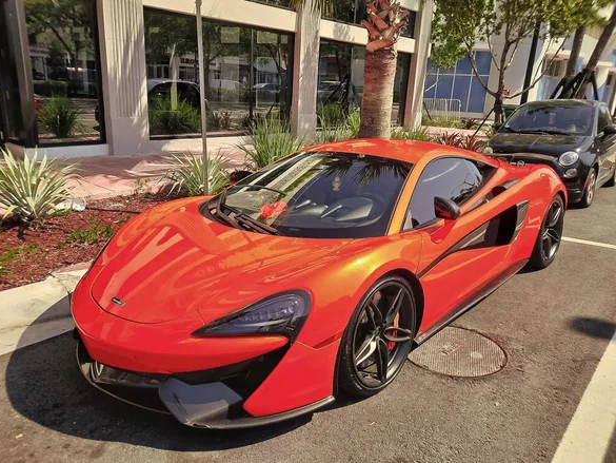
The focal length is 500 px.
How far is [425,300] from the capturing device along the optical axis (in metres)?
3.11

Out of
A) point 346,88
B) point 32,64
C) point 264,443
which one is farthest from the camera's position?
point 346,88

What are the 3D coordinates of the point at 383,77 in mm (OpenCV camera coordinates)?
(1216, -2465, 7956)

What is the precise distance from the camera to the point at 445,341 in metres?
3.58

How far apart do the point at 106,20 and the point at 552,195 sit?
815cm

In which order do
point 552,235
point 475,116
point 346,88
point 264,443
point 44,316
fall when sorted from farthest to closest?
point 475,116 → point 346,88 → point 552,235 → point 44,316 → point 264,443

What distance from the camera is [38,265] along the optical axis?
176 inches

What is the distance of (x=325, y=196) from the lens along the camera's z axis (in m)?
3.42

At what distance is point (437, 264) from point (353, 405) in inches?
41.2

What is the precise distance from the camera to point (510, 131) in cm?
851

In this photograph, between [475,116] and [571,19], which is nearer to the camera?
[571,19]

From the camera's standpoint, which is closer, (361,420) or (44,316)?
(361,420)

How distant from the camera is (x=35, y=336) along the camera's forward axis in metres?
3.43

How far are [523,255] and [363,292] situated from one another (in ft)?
8.18

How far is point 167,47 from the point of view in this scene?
34.3 feet

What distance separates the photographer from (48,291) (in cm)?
400

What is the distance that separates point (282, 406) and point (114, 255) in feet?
4.77

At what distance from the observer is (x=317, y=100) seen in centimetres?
1434

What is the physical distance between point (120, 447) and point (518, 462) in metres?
1.92

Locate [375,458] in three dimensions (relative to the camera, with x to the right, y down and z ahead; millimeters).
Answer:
(324, 1089, 2386)

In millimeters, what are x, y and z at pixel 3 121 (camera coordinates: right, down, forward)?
(-5499, -1979, 8975)

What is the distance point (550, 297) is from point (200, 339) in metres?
3.38

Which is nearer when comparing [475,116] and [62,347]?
[62,347]
